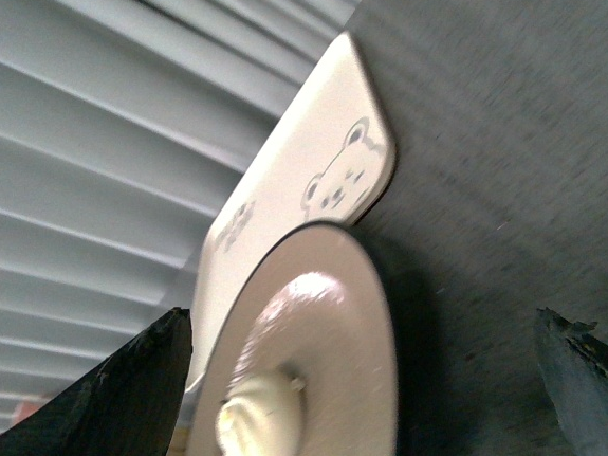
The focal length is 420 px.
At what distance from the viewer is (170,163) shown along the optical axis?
655 mm

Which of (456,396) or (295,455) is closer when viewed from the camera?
(456,396)

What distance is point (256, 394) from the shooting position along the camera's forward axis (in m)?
0.230

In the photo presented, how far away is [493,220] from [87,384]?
0.589 ft

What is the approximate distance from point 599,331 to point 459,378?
0.061 meters

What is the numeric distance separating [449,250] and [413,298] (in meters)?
0.033

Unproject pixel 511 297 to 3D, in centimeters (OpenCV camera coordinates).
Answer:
(8.6, 2.9, 17.2)

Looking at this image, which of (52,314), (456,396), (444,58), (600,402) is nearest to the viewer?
(600,402)

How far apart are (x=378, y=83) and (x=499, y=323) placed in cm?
25.2

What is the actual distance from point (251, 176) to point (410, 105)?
32.2 cm

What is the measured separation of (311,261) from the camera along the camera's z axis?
0.840ft

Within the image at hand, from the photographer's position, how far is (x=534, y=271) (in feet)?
0.549

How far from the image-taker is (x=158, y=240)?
0.784 meters

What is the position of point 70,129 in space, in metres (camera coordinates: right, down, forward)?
(-0.330, -0.139, 0.601)

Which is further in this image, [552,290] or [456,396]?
[456,396]

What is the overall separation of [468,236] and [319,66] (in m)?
0.339

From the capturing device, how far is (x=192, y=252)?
2.624 ft

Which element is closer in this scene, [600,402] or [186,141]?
[600,402]

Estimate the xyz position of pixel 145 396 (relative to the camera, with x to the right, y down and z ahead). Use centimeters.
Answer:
(-2.9, 3.1, 7.8)

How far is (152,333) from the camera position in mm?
86

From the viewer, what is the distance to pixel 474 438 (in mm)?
164

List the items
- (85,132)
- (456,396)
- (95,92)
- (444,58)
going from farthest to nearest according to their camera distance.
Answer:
(85,132) > (95,92) > (444,58) > (456,396)

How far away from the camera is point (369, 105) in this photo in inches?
12.98
